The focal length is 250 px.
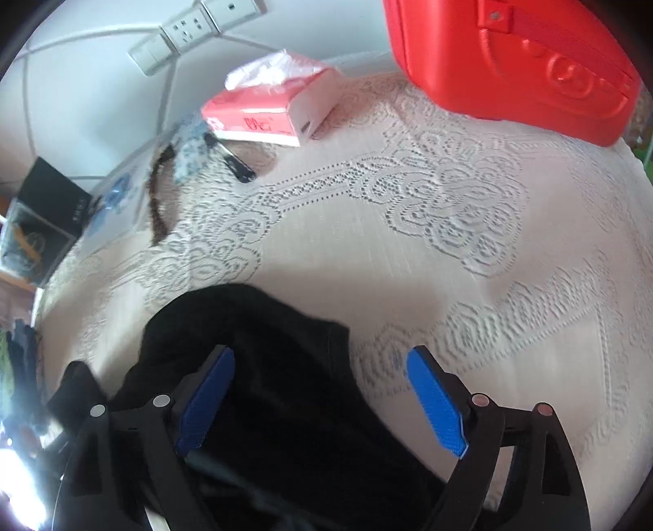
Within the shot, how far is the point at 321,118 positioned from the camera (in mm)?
192

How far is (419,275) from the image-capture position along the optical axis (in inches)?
5.43

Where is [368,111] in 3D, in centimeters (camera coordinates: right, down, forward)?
(4.2, -14.9, 18.7)

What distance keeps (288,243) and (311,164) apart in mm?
69

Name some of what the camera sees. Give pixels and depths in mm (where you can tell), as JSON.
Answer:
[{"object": "black pen", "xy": [232, 159], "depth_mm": 201}, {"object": "big red plastic case", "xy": [510, 61]}, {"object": "black garment", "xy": [265, 368], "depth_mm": 135}]

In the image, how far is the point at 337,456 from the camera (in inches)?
4.24

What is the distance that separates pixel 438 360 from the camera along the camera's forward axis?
121 millimetres

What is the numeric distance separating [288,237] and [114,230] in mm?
252

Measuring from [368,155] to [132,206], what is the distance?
0.903 ft

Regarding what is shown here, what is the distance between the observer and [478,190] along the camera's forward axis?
14.3 centimetres

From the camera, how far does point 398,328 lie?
13.2 cm

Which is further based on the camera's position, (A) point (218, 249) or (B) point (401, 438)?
(A) point (218, 249)

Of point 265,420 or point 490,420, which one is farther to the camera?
point 265,420

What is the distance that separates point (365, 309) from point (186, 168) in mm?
232

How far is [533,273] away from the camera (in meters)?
0.118

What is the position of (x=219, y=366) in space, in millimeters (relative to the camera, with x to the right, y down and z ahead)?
(-45, 40, 99)

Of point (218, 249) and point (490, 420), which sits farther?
point (218, 249)

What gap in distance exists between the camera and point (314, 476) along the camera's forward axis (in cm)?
9.9
